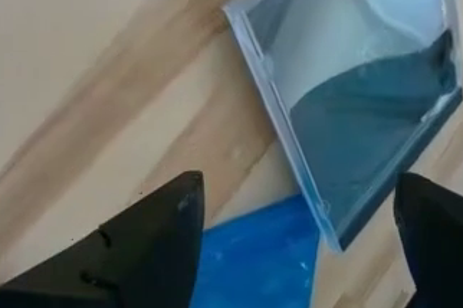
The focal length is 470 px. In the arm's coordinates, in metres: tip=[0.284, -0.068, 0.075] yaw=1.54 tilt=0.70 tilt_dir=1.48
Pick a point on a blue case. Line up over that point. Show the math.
Blue case: pixel (252, 265)
Going straight down, the gripper lands at: (141, 99)
Gap right in the image ≈ 0.050 m
Gap up in the image ≈ -0.104 m
Image right, in the arm's axes = (cos(yaw), sin(yaw)) = (cos(1.54), sin(1.54)) = (0.031, 1.000)
Image up, in the arm's axes = (-sin(yaw), cos(yaw)) = (-1.000, 0.031)
Move = gap right · image right + gap up · image up = 0.050 · (0.031, 1.000) + (-0.104) · (-1.000, 0.031) = (0.106, 0.047) m
New position = tip + move = (0.284, -0.068) + (0.106, 0.047) = (0.390, -0.021) m
Length of the move = √(0.106² + 0.047²) = 0.116 m
Lined up to begin with (within 0.02 m)? 0.116 ≥ 0.02, so no
